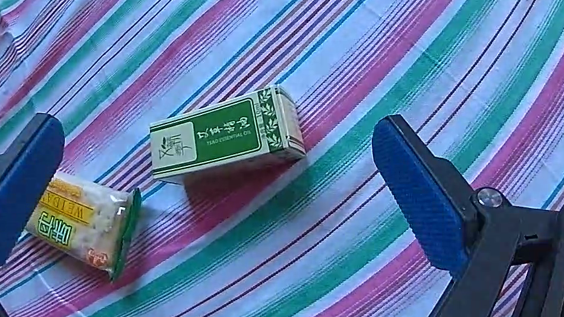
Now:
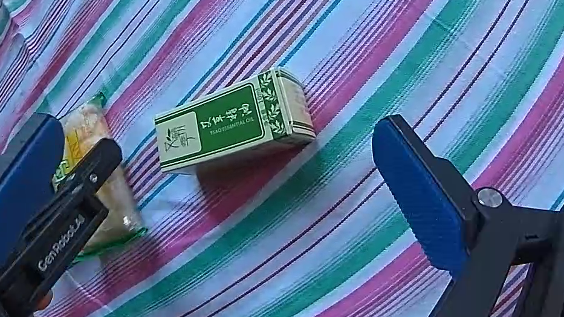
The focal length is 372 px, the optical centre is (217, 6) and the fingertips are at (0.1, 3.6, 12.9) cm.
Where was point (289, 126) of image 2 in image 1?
[286, 141]
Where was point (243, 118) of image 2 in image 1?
[241, 131]
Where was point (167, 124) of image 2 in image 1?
[162, 133]
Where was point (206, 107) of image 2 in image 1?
[203, 118]
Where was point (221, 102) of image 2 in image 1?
[218, 115]
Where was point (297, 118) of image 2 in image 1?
[292, 133]
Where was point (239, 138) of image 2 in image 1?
[236, 149]
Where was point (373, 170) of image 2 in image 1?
[360, 187]
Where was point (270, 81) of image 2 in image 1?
[269, 97]
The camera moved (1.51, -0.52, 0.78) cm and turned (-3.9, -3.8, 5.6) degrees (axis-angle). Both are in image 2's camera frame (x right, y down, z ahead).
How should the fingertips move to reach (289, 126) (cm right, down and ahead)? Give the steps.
In image 1: (286, 141)
Lens distortion: small
Corrected for the turn = (286, 141) rotated by (3.9, 3.8, -5.6) degrees = (322, 106)
Disparity in x = 322 - 289 = 33 px
Pixels from centre = 322 - 217 = 105 px
Depth = (focal length · move right - pixels from centre · move ahead) / disparity = (372 · 1.51 - 105 · 0.78) / 33 = (561.72 - 81.9) / 33 = 479.82 / 33 = 14.5 cm
Right of the camera ≈ 3.0 cm
Down from the camera ≈ 4.9 cm
From the fingertips = (right, down, depth) - fingertips = (3.0, 4.9, 14.5) - (0.1, 3.6, 12.9) = (2.9, 1.3, 1.6) cm
Between the fingers? maybe
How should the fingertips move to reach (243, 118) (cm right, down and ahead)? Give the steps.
In image 1: (241, 131)
Lens distortion: small
Corrected for the turn = (241, 131) rotated by (3.9, 3.8, -5.6) degrees = (276, 100)
Disparity in x = 276 - 243 = 33 px
Pixels from centre = 276 - 217 = 59 px
Depth = (focal length · move right - pixels from centre · move ahead) / disparity = (372 · 1.51 - 59 · 0.78) / 33 = (561.72 - 46.02) / 33 = 515.7 / 33 = 15.6 cm
Right of the camera = (x - centre x) · depth / focal length = (243 - 217) · 15.6 / 372 = 1.1 cm
Down from the camera = (y - centre y) · depth / focal length = (118 - 6) · 15.6 / 372 = 4.7 cm
From the fingertips = (right, down, depth) - fingertips = (1.1, 4.7, 15.6) - (0.1, 3.6, 12.9) = (1.0, 1.1, 2.7) cm
Between the fingers? no
